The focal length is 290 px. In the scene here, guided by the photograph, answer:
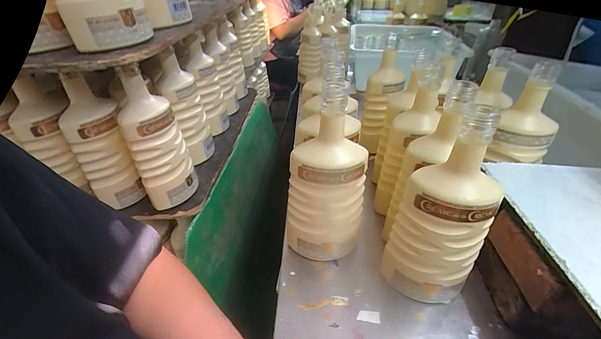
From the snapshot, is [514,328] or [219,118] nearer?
[514,328]

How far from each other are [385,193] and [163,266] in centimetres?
35.2

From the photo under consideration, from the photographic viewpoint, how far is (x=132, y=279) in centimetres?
28.2

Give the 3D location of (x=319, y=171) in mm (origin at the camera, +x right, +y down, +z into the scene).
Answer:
(24, 3, 357)

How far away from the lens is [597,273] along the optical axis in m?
0.28

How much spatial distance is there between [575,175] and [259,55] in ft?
3.15

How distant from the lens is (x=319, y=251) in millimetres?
430

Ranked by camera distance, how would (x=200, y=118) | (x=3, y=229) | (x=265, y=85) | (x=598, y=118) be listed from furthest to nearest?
(x=265, y=85) → (x=200, y=118) → (x=598, y=118) → (x=3, y=229)

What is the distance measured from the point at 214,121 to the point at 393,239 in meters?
0.50

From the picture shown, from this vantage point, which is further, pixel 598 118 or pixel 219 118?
pixel 219 118

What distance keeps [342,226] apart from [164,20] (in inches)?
16.40

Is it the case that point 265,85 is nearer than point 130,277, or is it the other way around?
point 130,277

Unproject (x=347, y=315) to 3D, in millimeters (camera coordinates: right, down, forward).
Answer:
(61, 188, 375)

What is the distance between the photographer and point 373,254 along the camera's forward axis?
46.0cm

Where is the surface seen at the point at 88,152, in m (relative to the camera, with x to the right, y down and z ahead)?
(-0.325, -0.027, 0.447)

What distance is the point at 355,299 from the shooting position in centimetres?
39.3

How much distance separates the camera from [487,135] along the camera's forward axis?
277mm

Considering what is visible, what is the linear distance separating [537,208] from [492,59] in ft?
0.85

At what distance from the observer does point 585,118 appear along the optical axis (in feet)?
1.42

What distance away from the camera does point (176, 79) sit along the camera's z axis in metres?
0.52

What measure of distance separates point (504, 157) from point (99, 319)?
525 mm

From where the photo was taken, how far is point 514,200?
0.37m

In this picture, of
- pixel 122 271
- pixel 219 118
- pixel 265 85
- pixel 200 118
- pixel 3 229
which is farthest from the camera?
pixel 265 85
